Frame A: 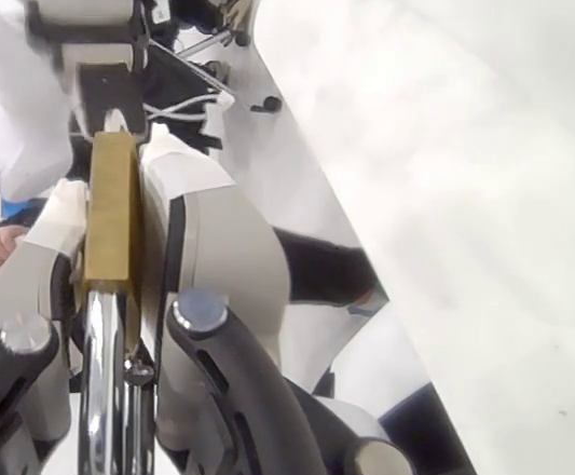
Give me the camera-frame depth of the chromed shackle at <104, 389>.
From where the picture was taken, the chromed shackle at <104, 389> is about 8.5 cm away.
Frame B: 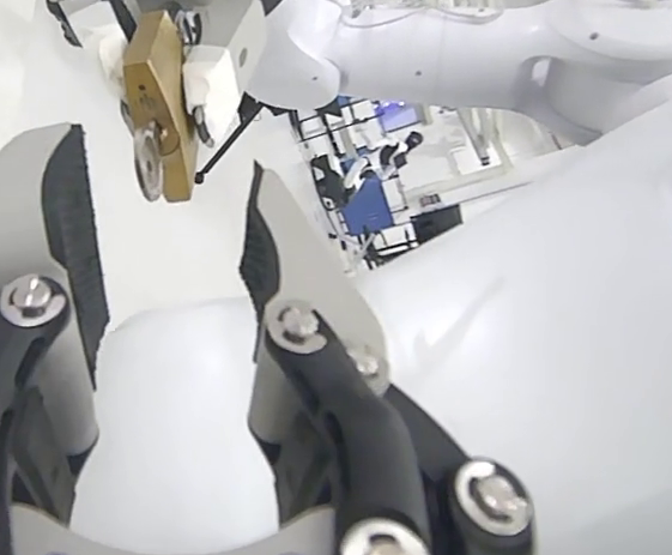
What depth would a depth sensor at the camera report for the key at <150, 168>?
Looking through the camera, the key at <150, 168> is about 14.3 cm away.
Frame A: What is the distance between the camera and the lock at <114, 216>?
The z-distance from the camera to the lock at <114, 216> is 8.9 cm.
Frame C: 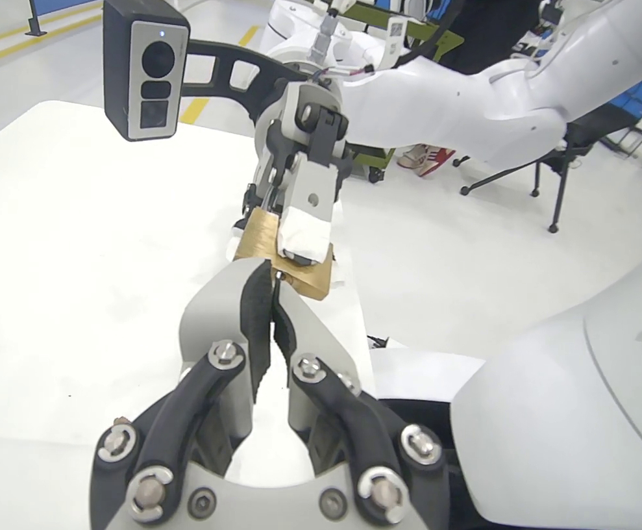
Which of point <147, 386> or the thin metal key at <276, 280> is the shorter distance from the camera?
Between the thin metal key at <276, 280> and point <147, 386>, the nearer to the camera turns out to be the thin metal key at <276, 280>.
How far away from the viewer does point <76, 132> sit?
The camera's distance to point <76, 132> comes out to 48.4 cm.
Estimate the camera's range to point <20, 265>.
Point <20, 265> lies at roughly 29.1 cm from the camera.
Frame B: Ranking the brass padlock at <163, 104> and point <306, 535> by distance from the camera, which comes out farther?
Of the brass padlock at <163, 104> and point <306, 535>, the more distant from the viewpoint is the brass padlock at <163, 104>.
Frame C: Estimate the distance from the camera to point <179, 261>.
The camera sees point <179, 261> at a depth of 36.7 cm.
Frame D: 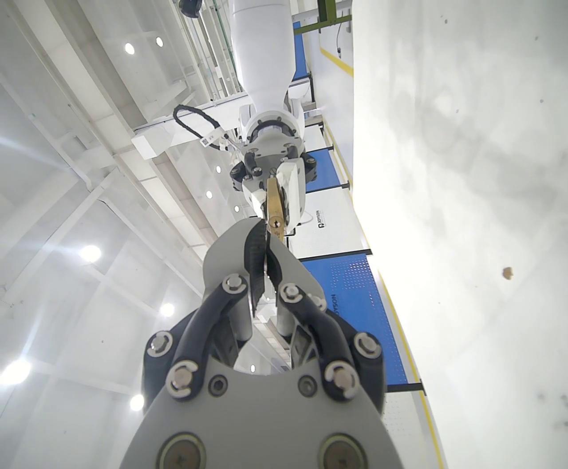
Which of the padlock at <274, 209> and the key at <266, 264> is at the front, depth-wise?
Depth-wise, of the padlock at <274, 209> and the key at <266, 264>, the nearer is the key.
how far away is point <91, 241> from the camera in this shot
Point <91, 241> lies at roughly 259.9 cm from the camera.
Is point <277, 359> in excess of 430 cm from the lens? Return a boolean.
True
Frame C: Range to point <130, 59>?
The distance between the lens and point <130, 59> is 14.0 cm.
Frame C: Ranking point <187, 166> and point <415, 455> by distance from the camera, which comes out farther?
Comparing how far point <187, 166> and point <415, 455> are from the camera, the farther is point <187, 166>.
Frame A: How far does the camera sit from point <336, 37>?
Point <336, 37> lies at roughly 41.8 cm from the camera.
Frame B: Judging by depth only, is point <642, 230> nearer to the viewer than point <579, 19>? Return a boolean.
True
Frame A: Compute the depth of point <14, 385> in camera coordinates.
Seen from the camera, point <14, 385> lies at a depth of 6.9 cm.
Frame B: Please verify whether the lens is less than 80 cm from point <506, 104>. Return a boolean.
True
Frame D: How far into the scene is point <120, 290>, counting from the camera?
Point <120, 290> lies at roughly 284.9 cm from the camera.
